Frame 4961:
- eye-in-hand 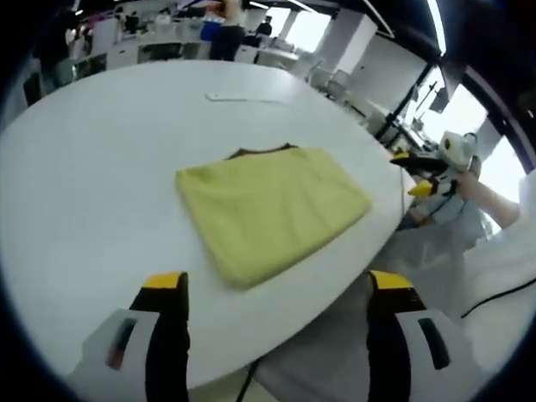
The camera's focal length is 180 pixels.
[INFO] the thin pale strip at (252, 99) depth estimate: 549 mm.
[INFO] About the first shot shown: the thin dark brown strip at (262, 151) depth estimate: 375 mm.
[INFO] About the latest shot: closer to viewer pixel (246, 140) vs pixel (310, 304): Pixel (310, 304).
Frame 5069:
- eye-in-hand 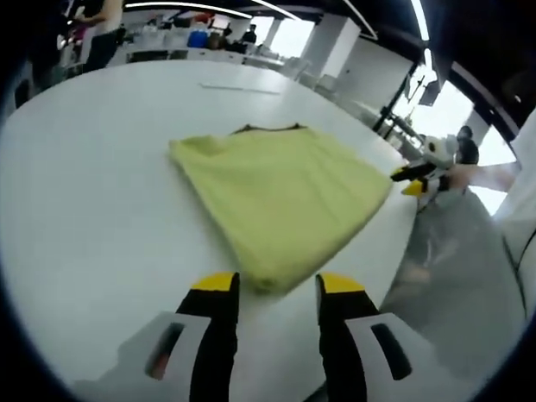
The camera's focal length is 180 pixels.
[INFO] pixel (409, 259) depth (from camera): 209 mm.
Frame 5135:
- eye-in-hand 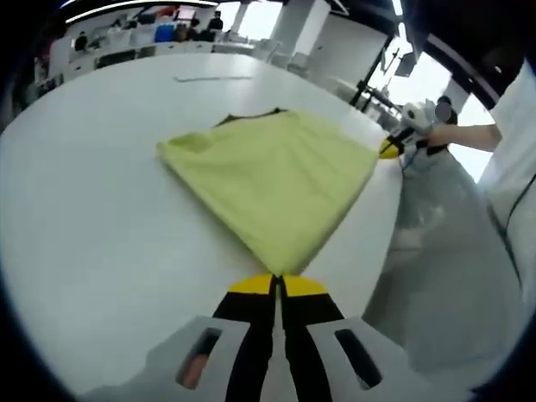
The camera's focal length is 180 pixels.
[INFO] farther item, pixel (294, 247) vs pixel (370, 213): Pixel (370, 213).
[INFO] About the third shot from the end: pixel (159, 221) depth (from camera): 221 mm.
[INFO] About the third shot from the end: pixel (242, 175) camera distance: 311 mm.
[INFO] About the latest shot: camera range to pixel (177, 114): 255 mm.
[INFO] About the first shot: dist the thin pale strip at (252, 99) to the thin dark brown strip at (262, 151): 296 mm.
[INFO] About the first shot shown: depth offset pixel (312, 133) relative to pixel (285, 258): 288 mm.
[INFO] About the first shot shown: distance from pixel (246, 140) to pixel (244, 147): 24 mm.
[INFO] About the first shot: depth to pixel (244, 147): 375 mm.
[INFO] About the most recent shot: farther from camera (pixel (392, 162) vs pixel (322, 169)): Pixel (392, 162).
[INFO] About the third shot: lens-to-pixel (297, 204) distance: 188 mm.
